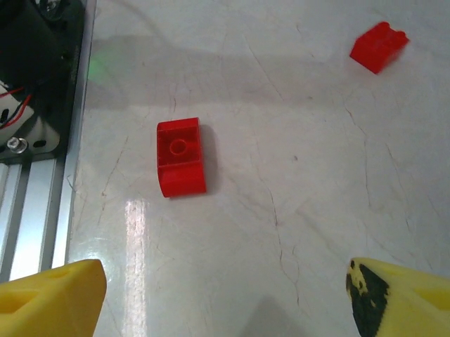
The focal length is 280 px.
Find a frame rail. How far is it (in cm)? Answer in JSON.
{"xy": [35, 203], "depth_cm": 21.2}
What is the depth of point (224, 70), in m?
0.26
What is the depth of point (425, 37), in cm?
25.6
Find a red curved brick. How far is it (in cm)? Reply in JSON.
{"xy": [181, 156], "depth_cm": 20.0}
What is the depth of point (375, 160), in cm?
20.8
